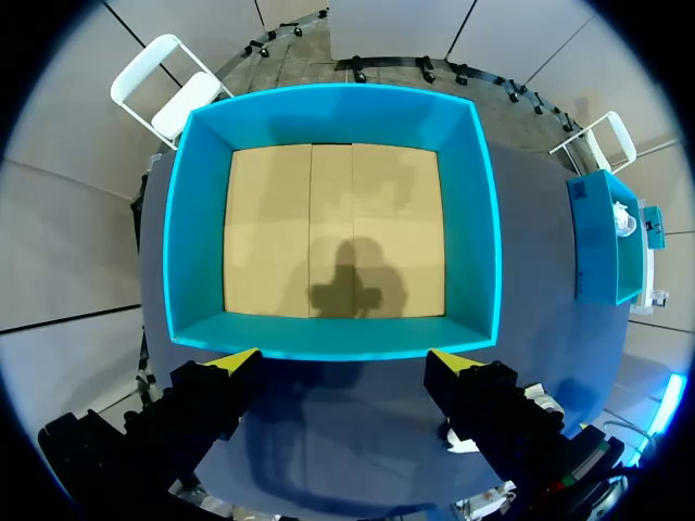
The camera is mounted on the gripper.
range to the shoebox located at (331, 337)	25.6cm
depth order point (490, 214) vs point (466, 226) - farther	Point (466, 226)
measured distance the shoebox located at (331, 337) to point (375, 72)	165.8cm
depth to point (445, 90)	113.2cm
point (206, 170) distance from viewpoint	27.0cm
